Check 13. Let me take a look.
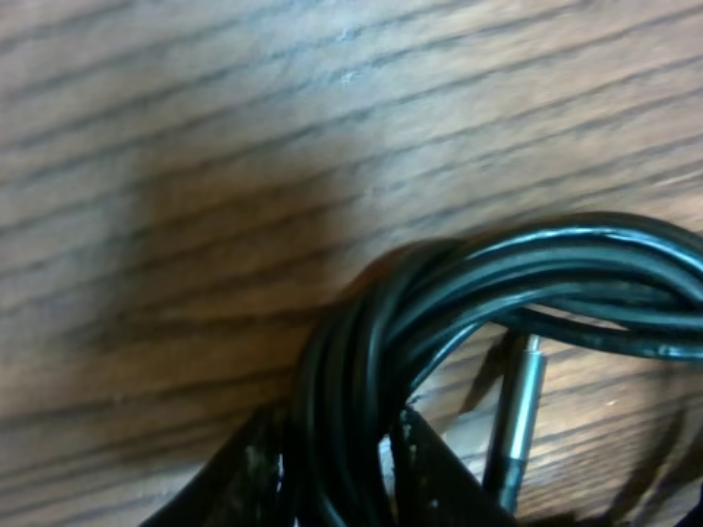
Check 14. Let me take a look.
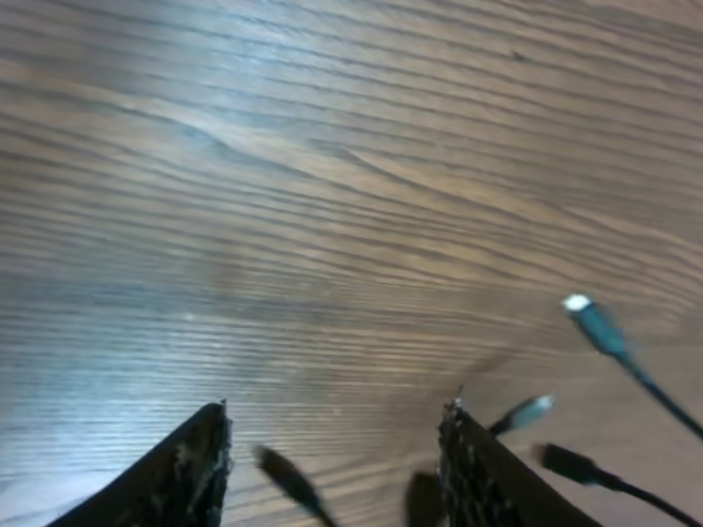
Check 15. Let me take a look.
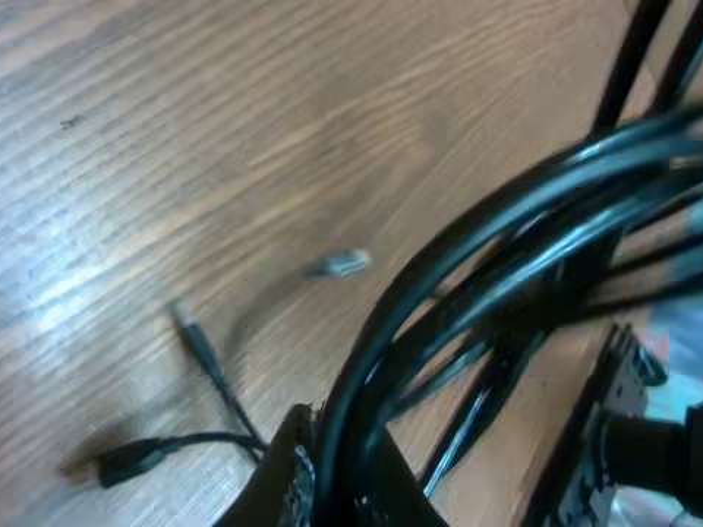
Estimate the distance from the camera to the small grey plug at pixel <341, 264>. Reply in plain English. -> The small grey plug at pixel <341, 264> sits about 12.8 inches away.
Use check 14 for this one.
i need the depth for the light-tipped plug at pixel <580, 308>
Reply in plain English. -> I'd estimate 12.1 inches.
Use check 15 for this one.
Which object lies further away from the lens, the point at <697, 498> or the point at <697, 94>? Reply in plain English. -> The point at <697, 94> is the more distant one.
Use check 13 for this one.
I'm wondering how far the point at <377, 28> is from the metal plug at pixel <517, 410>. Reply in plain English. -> Somewhere around 3.1 inches.
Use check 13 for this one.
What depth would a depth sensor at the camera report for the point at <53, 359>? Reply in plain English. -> 3.4 inches or so.
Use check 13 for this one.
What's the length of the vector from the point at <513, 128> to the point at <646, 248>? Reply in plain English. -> About 1.4 inches apart.
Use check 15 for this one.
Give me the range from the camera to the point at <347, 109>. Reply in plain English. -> Around 13.6 inches.
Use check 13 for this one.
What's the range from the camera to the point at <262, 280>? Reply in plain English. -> Approximately 3.6 inches.
